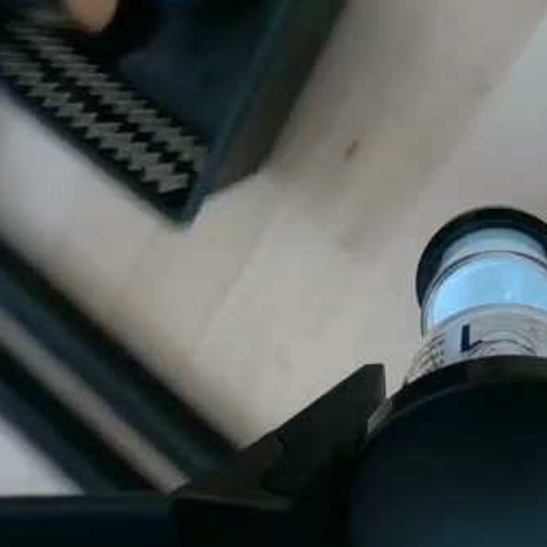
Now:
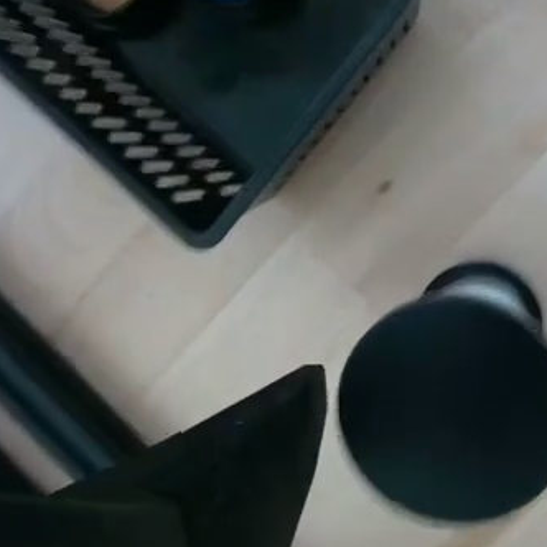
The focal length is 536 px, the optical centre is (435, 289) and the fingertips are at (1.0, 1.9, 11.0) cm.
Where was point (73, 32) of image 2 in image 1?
[77, 54]
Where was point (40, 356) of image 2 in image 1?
[100, 338]
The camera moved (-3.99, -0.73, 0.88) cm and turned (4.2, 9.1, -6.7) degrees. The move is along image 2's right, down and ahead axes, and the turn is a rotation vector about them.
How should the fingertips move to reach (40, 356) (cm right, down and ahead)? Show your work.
In image 1: (100, 338)
Lens distortion: small
With the camera's turn undone = (100, 338) rotated by (-4.2, -9.1, 6.7) degrees = (-42, 336)
Disparity in x = -42 - 40 = -82 px
Pixels from centre = -42 - 435 = -477 px
Depth = (focal length · move right - pixels from centre · move ahead) / disparity = (536 · (-3.99) - (-477) · 0.88) / (-82) = (-2138.64 - (-419.76)) / (-82) = -1718.88 / (-82) = 21.0 cm
Right of the camera ≈ -15.7 cm
Down from the camera ≈ 2.7 cm
From the fingertips = (right, down, depth) - fingertips = (-15.7, 2.7, 21.0) - (1.0, 1.9, 11.0) = (-16.7, 0.8, 10.0) cm
Would the fingertips close on that exact spot? no
